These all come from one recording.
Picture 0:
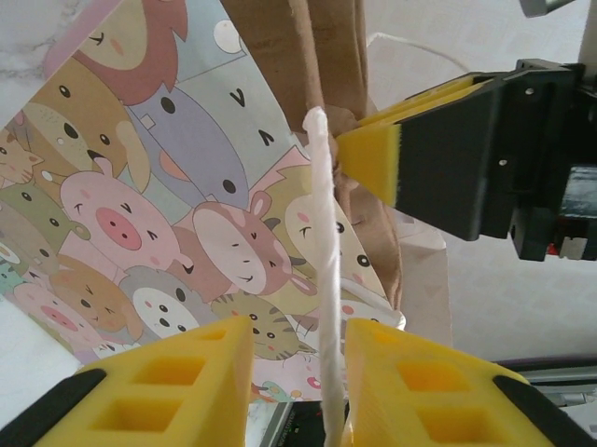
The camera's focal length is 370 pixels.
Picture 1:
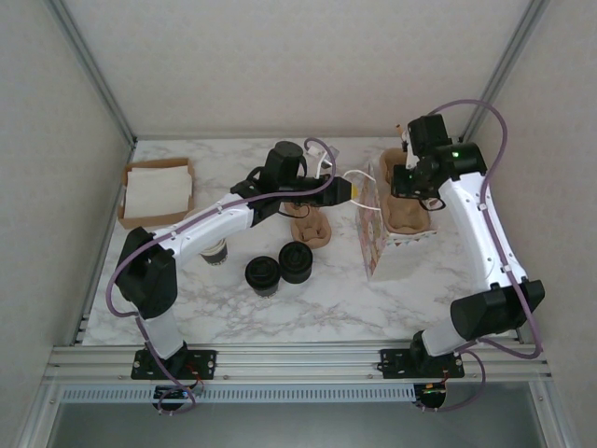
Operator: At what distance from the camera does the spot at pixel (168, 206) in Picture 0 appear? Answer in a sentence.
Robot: Measured from the camera, the spot at pixel (168, 206) in Picture 0 is 6.3 in away.
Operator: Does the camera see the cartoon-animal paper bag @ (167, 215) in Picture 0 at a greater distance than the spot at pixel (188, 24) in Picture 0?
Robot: yes
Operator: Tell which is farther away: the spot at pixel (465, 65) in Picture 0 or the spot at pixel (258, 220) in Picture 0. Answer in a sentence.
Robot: Measured from the camera, the farther of the spot at pixel (465, 65) in Picture 0 and the spot at pixel (258, 220) in Picture 0 is the spot at pixel (465, 65) in Picture 0.
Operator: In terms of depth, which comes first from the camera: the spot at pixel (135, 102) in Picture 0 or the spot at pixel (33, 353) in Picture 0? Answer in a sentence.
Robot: Comparing the spot at pixel (135, 102) in Picture 0 and the spot at pixel (33, 353) in Picture 0, the smaller distance from the camera belongs to the spot at pixel (135, 102) in Picture 0.
